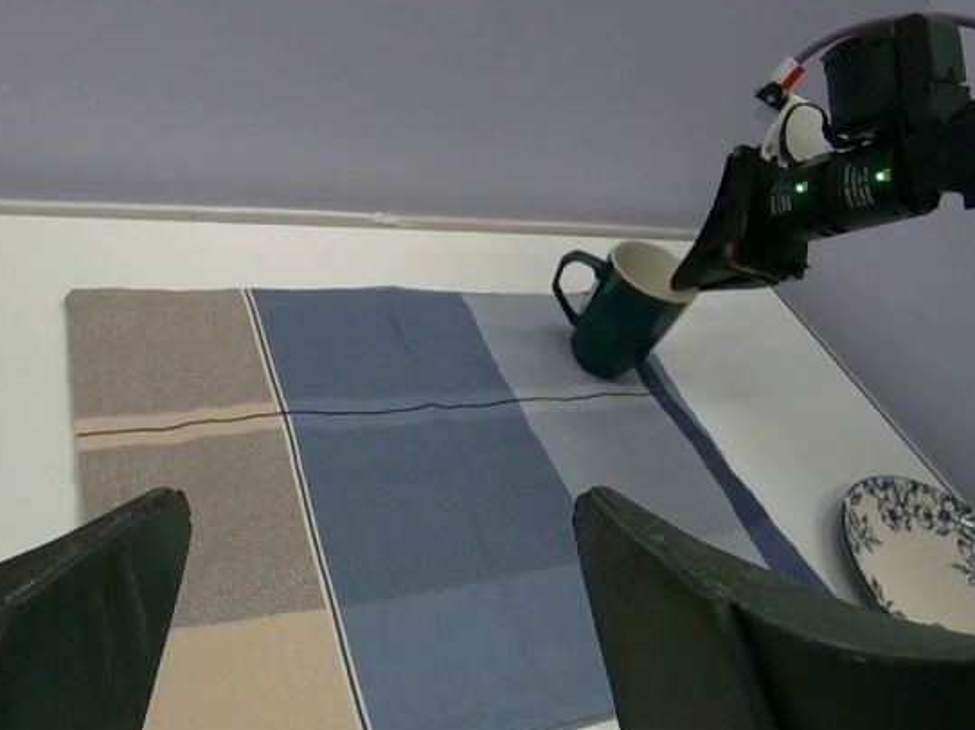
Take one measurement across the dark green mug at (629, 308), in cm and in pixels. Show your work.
Actual size ≈ 10.5 cm
Edges: (611, 250), (645, 357)
Size in the image = √((645 - 611)² + (357 - 250)²) = 112 px
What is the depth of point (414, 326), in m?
0.643
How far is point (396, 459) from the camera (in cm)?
54.1
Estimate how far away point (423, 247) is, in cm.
73.5
